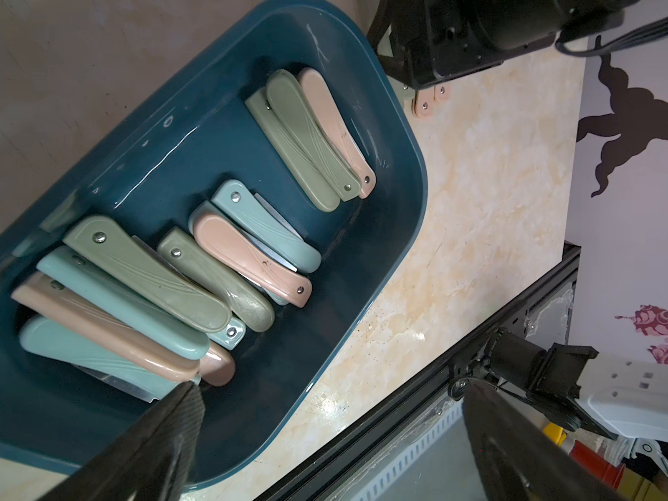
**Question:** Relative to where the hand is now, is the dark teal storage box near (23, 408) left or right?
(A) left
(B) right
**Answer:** (A)

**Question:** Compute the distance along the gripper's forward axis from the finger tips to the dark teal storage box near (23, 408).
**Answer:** 1.7 centimeters

